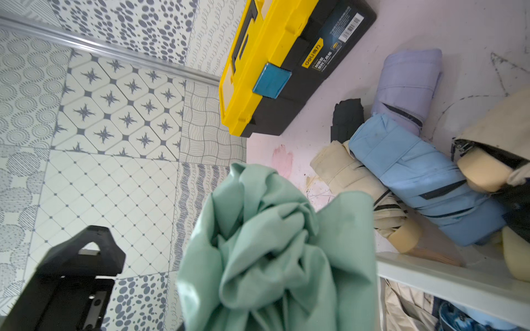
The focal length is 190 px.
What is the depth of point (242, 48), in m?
0.387
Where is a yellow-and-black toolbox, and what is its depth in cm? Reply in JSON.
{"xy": [295, 37], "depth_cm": 30.1}
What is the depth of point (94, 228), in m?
0.160
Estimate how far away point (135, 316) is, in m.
0.577
